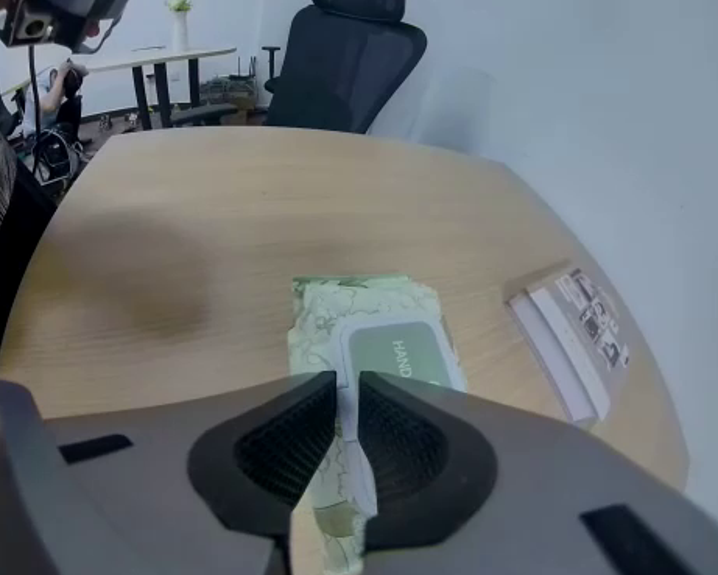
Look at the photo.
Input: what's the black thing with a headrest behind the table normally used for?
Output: it's an office chair, used for sitting at a desk.
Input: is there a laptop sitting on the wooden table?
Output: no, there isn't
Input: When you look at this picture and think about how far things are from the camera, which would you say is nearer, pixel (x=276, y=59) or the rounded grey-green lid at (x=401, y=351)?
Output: the rounded grey-green lid at (x=401, y=351)
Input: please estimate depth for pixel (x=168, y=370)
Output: 13.5 cm
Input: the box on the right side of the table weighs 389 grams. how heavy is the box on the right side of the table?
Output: it weighs 389 grams.
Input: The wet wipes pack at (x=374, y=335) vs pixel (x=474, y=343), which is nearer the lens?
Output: the wet wipes pack at (x=374, y=335)
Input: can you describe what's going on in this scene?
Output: a gripper with dark jaws is reaching over a light wooden table towards a soft green pack with a plastic lid. a small box with pictures on it sits off to the right. behind the table there's a black office chair, and a white table and a person are further back on the left.
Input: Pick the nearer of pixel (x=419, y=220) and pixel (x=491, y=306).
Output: pixel (x=491, y=306)
